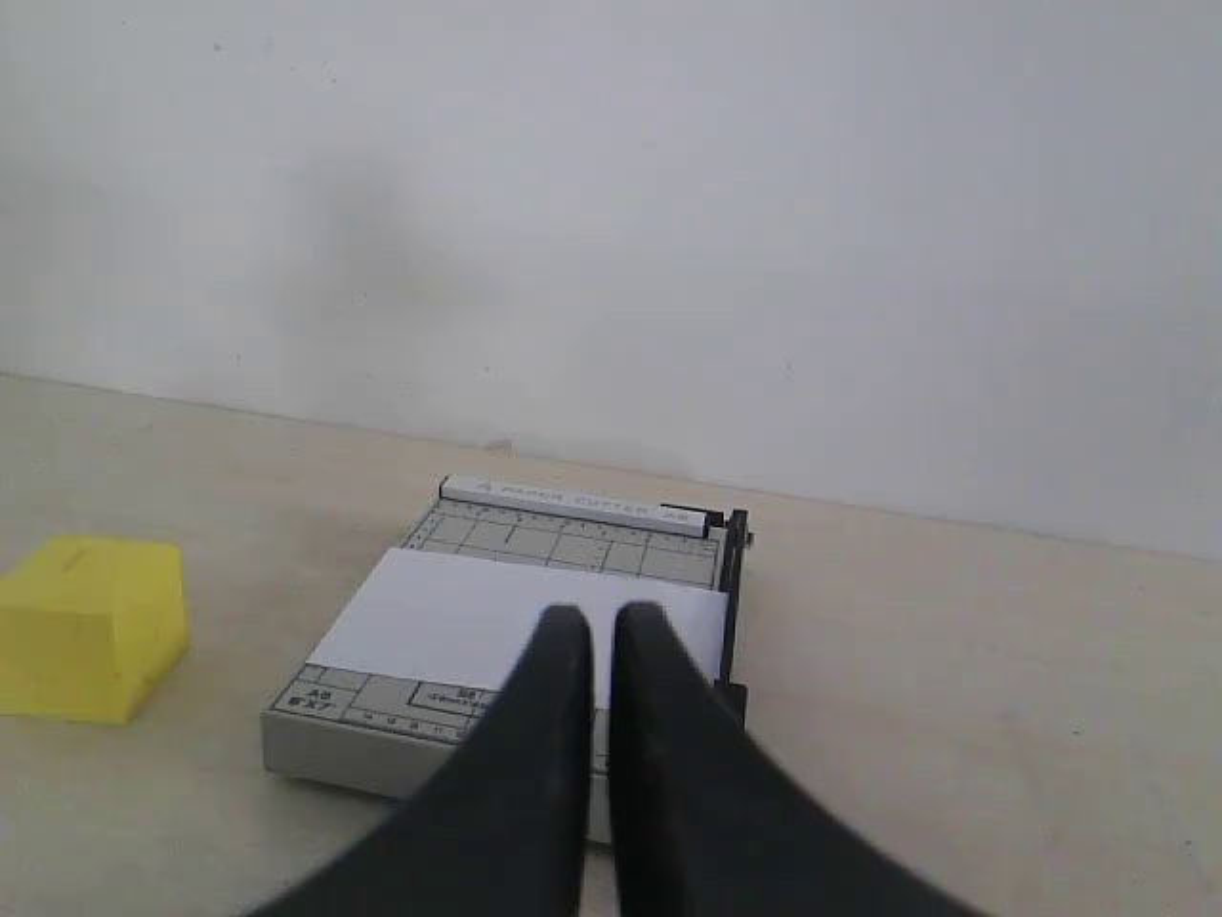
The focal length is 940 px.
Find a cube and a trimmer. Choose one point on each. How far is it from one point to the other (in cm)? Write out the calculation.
Cube: pixel (94, 627), depth ≈ 41.5 cm
Trimmer: pixel (365, 742), depth ≈ 38.5 cm
Difference across the image ≈ 13.2 cm
Depth difference = 41.5 - 38.5 = 3.0 cm
Distance = √(difference across the image² + depth difference²) = √(13.2² + 3.0²) = 13.5 cm
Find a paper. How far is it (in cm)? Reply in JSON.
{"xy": [480, 616], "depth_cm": 46.2}
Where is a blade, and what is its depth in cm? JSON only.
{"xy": [736, 583], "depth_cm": 48.8}
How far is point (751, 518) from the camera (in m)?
0.665
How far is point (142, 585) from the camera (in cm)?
43.4
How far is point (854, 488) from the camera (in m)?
0.690
